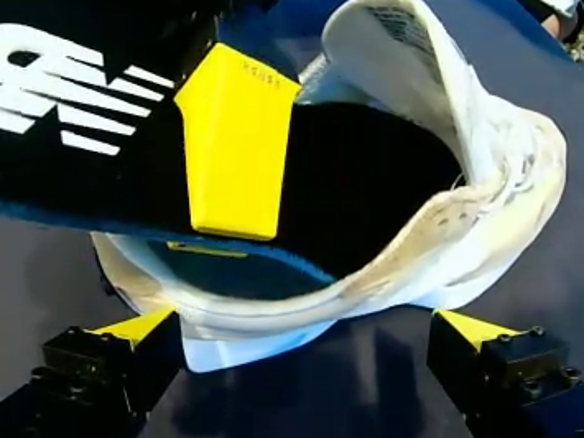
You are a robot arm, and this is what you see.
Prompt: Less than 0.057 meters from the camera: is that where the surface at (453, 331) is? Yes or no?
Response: No

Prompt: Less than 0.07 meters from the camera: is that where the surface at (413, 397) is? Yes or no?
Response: No

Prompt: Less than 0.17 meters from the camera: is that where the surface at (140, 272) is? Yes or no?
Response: Yes

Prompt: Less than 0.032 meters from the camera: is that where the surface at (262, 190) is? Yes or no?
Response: No

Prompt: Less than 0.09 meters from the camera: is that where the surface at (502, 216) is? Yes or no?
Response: No

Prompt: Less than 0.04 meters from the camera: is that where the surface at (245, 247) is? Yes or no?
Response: No

